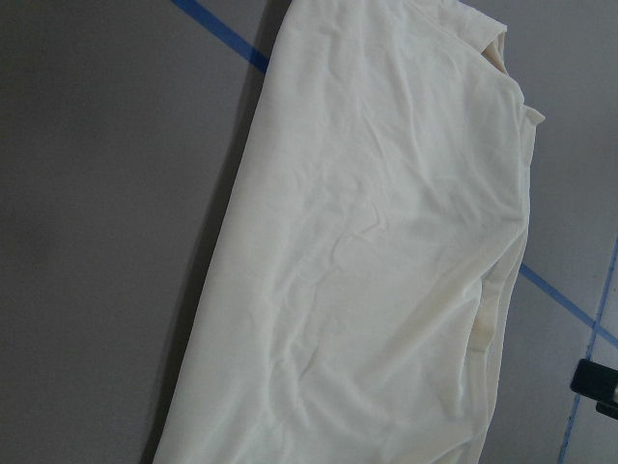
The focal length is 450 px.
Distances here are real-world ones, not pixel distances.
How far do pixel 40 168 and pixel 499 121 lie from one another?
0.358 m

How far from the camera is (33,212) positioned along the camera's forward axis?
0.707 ft

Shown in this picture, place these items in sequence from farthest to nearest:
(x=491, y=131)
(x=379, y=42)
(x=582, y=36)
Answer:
(x=582, y=36) > (x=491, y=131) > (x=379, y=42)

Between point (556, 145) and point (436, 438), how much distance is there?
0.320 meters

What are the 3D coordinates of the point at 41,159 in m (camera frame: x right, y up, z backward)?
(-0.130, 0.037, -0.217)

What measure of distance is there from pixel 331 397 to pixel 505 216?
0.229 meters

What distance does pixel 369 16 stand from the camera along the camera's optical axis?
0.310m

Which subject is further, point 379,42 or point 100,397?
point 379,42

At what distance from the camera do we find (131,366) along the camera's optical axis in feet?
0.796

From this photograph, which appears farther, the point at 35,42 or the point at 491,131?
the point at 491,131

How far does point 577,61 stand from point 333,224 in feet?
1.251

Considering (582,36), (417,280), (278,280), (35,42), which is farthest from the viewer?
(582,36)

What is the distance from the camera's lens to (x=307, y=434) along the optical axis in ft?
0.994

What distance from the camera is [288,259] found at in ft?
0.930

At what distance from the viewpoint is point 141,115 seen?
0.792 ft

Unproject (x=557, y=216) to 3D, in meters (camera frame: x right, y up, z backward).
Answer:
(0.263, 0.020, -0.476)

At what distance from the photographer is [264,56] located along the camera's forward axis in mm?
282

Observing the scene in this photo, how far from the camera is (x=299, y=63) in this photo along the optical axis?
281 mm

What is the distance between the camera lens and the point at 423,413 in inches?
14.29

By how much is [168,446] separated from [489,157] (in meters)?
0.337

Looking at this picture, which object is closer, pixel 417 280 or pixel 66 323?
pixel 66 323

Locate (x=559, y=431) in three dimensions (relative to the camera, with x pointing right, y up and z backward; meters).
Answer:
(0.275, -0.216, -0.491)

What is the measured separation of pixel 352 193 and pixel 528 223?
0.209 meters
